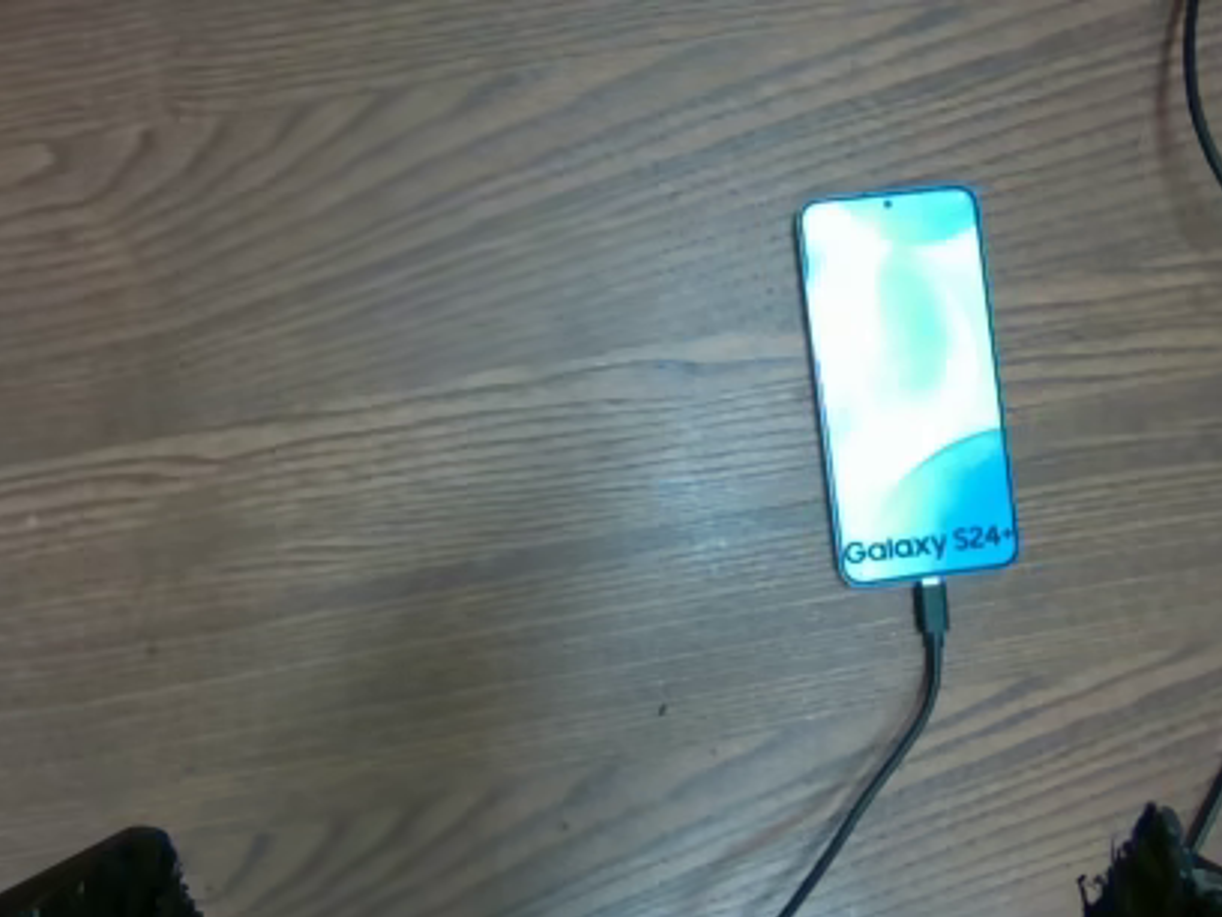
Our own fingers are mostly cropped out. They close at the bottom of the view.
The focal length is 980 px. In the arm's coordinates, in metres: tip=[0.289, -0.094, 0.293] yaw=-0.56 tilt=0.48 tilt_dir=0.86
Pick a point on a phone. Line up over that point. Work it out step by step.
Phone: pixel (888, 241)
Going straight down, the gripper lands at: (597, 638)
Offset right in the image ≈ 0.116 m
Offset up in the image ≈ 0.163 m
Image right, in the arm's axes = (cos(yaw), sin(yaw)) = (cos(-0.56), sin(-0.56)) = (0.847, -0.531)
Image up, in the arm's axes = (-sin(yaw), cos(yaw)) = (0.531, 0.847)
Move = offset right * image right + offset up * image up = 0.116 * (0.847, -0.531) + 0.163 * (0.531, 0.847) = (0.185, 0.076) m
Target = tip + move = (0.289, -0.094) + (0.185, 0.076) = (0.474, -0.018) m
Distance to move = sqrt(0.185^2 + 0.076^2) = 0.200 m
Lined up before moving (within 0.02 m)? 0.200 >= 0.02, so no
